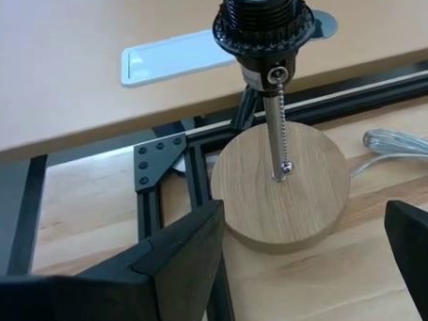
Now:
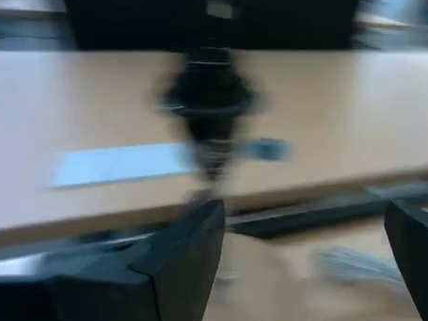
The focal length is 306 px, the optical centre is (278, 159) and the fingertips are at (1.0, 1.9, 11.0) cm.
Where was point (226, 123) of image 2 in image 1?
[276, 57]
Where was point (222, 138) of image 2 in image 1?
[274, 67]
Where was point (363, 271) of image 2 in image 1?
[404, 150]
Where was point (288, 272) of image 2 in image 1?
[339, 154]
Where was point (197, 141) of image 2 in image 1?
[248, 70]
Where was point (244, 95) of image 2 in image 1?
[297, 28]
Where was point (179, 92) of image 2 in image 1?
[229, 31]
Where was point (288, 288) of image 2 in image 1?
[340, 169]
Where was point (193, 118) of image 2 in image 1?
[246, 56]
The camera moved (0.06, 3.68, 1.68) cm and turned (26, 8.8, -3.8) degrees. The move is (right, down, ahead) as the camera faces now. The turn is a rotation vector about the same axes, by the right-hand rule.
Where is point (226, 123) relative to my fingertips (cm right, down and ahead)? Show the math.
Same point in image 1: (276, 57)
Lens distortion: small
With the camera's turn undone = (276, 57) rotated by (-26, -8.8, 3.8) degrees = (231, 198)
Shift in y = 198 - 123 = 75 px
Pixels from centre = 198 - 159 = 39 px
Depth = (focal length * move down - pixels from centre * move ahead) / shift = (306 * 3.68 - 39 * 1.68) / 75 = (1126.08 - 65.52) / 75 = 1060.56 / 75 = 14.1 cm
Right of the camera = (x - centre x) * depth / focal length = (226 - 278) * 14.1 / 306 = -2.4 cm
Down from the camera = (y - centre y) * depth / focal length = (123 - 159) * 14.1 / 306 = -1.7 cm
From the fingertips = (right, down, depth) - fingertips = (-2.4, -1.7, 14.1) - (1.0, 1.9, 11.0) = (-3.4, -3.6, 3.1) cm
Would the fingertips close on that exact spot? no
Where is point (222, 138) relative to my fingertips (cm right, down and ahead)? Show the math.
Same point in image 1: (274, 67)
Lens distortion: small
With the camera's turn undone = (274, 67) rotated by (-26, -8.8, 3.8) degrees = (228, 207)
Shift in y = 207 - 138 = 69 px
Pixels from centre = 207 - 159 = 48 px
Depth = (focal length * move down - pixels from centre * move ahead) / shift = (306 * 3.68 - 48 * 1.68) / 69 = (1126.08 - 80.64) / 69 = 1045.44 / 69 = 15.2 cm
Right of the camera = (x - centre x) * depth / focal length = (222 - 278) * 15.2 / 306 = -2.8 cm
Down from the camera = (y - centre y) * depth / focal length = (138 - 159) * 15.2 / 306 = -1.0 cm
From the fingertips = (right, down, depth) - fingertips = (-2.8, -1.0, 15.2) - (1.0, 1.9, 11.0) = (-3.8, -2.9, 4.2) cm
Would the fingertips close on that exact spot? no
